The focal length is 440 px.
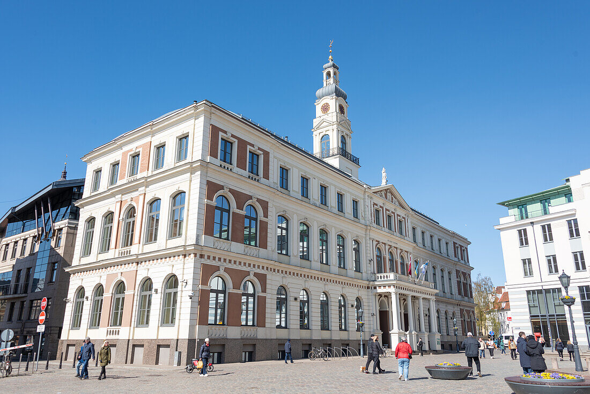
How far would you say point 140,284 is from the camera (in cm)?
2983

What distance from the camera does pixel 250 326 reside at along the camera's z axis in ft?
98.5

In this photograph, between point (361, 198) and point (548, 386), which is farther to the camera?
point (361, 198)

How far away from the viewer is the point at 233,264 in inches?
1163

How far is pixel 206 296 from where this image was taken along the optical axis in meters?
27.4

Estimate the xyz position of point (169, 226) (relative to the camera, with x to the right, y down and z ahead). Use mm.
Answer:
(-8529, 2019, 29672)

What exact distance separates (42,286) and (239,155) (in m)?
27.4

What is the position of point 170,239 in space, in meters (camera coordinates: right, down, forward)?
(-8.26, 2.84, 29.09)

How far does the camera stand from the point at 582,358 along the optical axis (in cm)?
3009

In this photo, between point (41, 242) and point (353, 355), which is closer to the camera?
point (353, 355)

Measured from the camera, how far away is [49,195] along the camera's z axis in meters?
47.2

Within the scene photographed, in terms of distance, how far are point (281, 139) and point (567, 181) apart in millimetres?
36812

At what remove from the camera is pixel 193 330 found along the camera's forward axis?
26.2 m

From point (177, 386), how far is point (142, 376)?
5137 millimetres

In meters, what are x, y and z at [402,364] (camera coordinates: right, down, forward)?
(4.58, 7.16, 18.75)

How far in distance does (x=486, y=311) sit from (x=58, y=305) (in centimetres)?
6798

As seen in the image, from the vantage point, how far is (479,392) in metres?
14.9

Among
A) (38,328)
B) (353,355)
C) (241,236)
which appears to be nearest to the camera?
(38,328)

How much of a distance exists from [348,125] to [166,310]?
36.8 meters

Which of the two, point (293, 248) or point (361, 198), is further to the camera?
point (361, 198)

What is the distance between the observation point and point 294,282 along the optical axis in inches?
1362

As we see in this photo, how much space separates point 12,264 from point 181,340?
3626 cm

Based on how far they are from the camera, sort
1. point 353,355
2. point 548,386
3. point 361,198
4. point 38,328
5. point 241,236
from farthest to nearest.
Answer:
point 361,198
point 353,355
point 241,236
point 38,328
point 548,386
